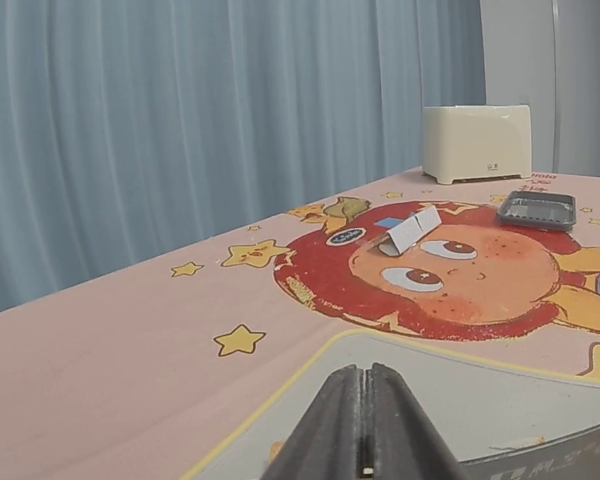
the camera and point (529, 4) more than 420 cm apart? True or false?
False
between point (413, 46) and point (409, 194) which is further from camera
point (413, 46)
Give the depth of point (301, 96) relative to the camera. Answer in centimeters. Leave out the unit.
115.6
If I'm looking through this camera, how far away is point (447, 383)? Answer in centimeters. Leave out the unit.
17.9
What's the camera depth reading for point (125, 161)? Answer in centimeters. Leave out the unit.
80.4
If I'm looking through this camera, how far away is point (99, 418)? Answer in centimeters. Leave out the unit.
18.4
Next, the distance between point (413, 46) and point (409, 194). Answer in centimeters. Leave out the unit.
142.2
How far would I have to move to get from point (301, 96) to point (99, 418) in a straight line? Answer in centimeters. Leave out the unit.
116.2
